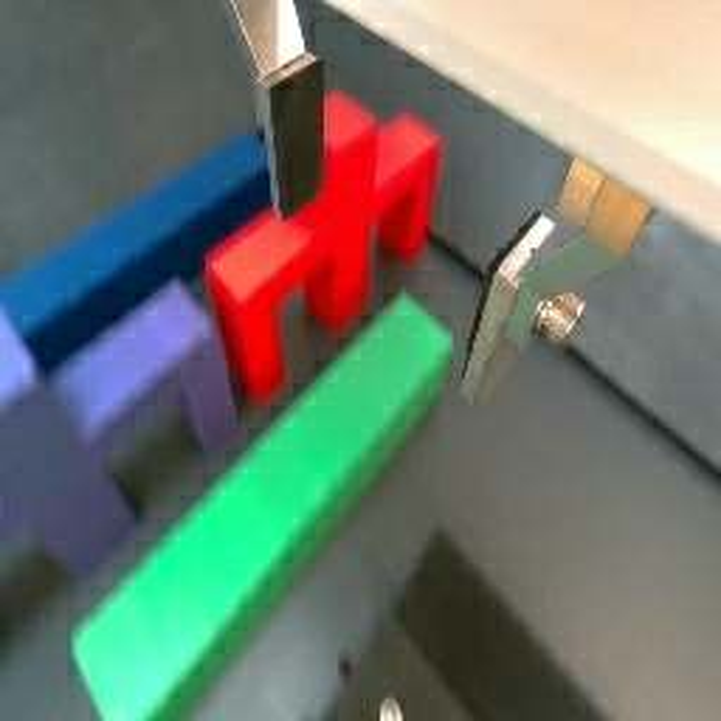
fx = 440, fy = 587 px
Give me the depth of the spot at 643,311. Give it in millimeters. It's roughly 266 millimeters from the lens.
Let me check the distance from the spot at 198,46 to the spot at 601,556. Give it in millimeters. About 382 millimeters apart.
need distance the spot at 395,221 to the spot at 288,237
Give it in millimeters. About 107 millimeters apart.
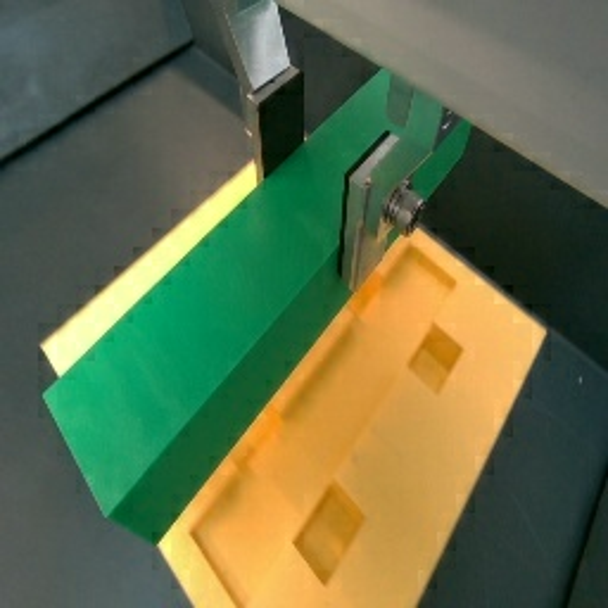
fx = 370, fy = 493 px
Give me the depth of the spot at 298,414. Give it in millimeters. It's roughly 225 millimeters from the lens.
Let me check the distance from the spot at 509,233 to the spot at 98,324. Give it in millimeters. About 306 millimeters apart.
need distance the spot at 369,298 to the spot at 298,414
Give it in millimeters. About 83 millimeters apart.
